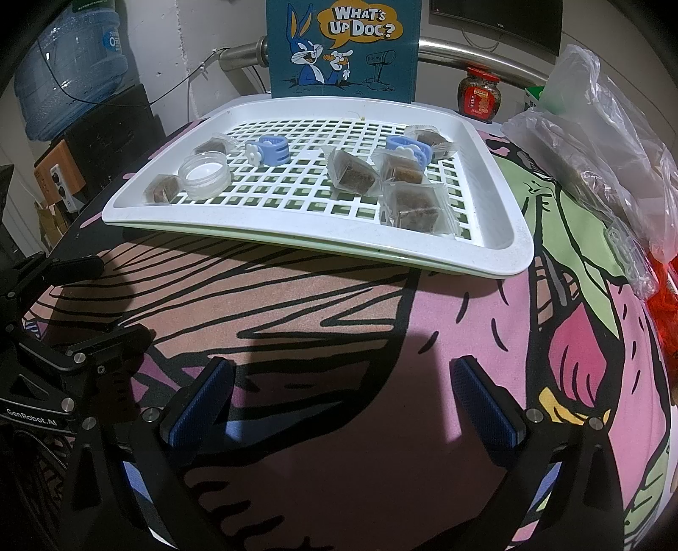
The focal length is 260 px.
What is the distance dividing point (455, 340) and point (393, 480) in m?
0.073

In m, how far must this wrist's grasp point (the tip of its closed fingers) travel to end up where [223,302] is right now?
0.072

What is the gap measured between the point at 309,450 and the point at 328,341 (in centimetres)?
5.2

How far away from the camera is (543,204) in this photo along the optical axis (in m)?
0.192

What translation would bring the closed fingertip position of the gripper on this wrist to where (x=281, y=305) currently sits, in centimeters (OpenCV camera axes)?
(-3.2, -2.6, 0.5)

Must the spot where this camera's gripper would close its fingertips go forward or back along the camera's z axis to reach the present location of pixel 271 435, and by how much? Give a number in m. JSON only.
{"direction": "back", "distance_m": 0.035}

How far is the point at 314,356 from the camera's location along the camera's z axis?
118mm

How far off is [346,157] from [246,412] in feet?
0.524

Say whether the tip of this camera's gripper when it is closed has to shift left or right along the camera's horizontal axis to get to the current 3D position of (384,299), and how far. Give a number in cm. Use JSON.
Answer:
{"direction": "right", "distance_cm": 2.2}

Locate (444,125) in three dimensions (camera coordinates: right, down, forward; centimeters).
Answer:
(12.3, -18.9, 25.0)

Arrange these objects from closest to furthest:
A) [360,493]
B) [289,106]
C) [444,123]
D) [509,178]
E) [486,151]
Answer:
[360,493]
[486,151]
[509,178]
[444,123]
[289,106]

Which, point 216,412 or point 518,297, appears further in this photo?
point 518,297

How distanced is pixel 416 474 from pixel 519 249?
0.116m

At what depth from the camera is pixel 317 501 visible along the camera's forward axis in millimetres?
77

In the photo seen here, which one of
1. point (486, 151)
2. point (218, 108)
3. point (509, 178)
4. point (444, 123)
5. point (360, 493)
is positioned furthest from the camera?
point (218, 108)

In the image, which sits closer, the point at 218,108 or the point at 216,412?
the point at 216,412

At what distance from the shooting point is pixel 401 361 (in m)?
0.115

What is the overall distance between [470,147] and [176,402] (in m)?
0.277

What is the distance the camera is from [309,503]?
76 mm

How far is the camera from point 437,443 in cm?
9.1

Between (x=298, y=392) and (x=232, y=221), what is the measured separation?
0.087 m

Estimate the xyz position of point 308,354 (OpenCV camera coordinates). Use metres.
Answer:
(-0.015, 0.033, 0.118)

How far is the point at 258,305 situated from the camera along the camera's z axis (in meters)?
0.134

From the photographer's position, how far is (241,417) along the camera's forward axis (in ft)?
0.325

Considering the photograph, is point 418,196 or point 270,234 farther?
point 418,196

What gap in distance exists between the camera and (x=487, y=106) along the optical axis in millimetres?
331

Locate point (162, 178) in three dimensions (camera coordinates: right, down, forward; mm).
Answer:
(-153, -91, 172)
